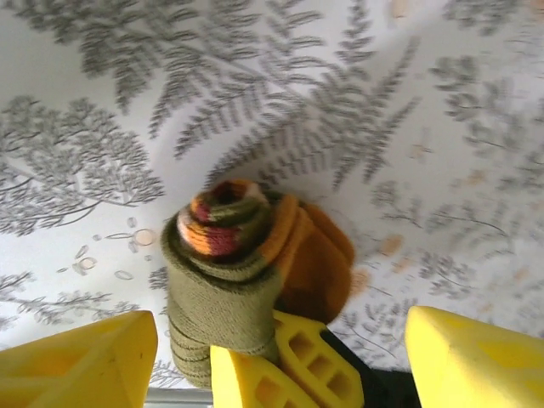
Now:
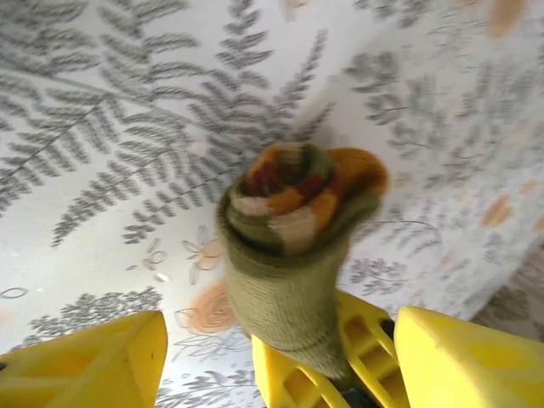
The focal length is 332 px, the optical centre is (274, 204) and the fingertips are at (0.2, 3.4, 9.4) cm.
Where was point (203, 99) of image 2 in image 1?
[320, 85]
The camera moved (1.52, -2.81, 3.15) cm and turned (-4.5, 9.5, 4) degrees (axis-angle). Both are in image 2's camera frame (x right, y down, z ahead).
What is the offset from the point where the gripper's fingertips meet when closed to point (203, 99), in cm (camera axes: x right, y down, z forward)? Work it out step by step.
Same point in image 1: (320, 85)
Lens distortion: small
With the camera's turn undone = (320, 85) rotated by (4.5, -9.5, -4) degrees = (256, 55)
Disparity in x = 256 - 203 = 53 px
Pixels from centre = 256 - 274 = -18 px
Depth = (focal length × move right - pixels from centre × move ahead) / disparity = (332 × 1.52 - (-18) × 3.15) / 53 = (504.64 - (-56.7)) / 53 = 561.34 / 53 = 10.6 cm
Right of the camera = (x - centre x) × depth / focal length = (203 - 274) × 10.6 / 332 = -2.3 cm
Down from the camera = (y - centre y) × depth / focal length = (99 - 204) × 10.6 / 332 = -3.4 cm
Offset = (right, down, depth) - fingertips = (-2.3, -3.4, 10.6) - (0.2, 3.4, 9.4) = (-2.5, -6.8, 1.2) cm
Between the fingers? no
